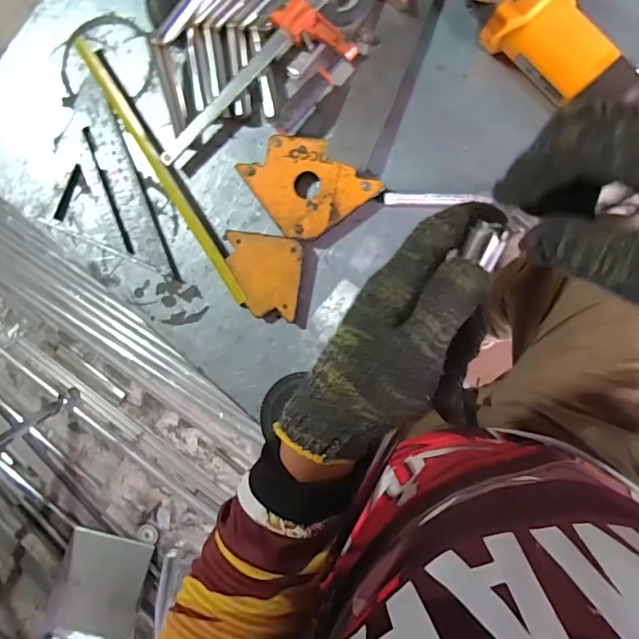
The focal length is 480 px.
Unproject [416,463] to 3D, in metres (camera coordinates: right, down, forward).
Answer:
(0.091, 0.134, 0.464)

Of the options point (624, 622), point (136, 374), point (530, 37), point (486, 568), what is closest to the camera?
point (624, 622)

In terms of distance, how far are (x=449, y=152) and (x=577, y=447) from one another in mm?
317

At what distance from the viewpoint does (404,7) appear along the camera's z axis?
17.88 inches

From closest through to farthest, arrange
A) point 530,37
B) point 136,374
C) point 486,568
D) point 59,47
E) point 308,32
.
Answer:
point 486,568
point 530,37
point 308,32
point 59,47
point 136,374

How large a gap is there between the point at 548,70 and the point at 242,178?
301mm

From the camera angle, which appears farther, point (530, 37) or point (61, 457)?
point (61, 457)

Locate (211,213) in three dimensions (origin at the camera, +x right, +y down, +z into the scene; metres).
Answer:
(-0.116, -0.115, 0.509)

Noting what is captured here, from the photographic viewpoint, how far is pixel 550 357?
53.5cm

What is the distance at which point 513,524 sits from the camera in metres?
0.302

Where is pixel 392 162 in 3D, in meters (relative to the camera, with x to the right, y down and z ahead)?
(0.074, -0.161, 0.484)

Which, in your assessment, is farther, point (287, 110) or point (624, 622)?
point (287, 110)

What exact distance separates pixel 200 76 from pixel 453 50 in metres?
0.261

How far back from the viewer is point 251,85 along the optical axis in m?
0.485

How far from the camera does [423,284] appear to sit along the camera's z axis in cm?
27.4

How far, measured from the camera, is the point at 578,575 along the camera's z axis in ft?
0.864

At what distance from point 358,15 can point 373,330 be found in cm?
37.0

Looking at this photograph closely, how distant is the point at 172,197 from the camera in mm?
506

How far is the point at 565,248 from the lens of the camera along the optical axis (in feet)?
0.775

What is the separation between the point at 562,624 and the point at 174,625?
0.754 feet

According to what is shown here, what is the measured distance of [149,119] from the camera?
1.652 ft

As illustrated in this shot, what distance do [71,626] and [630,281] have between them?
5.510ft

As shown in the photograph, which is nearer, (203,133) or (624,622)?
(624,622)
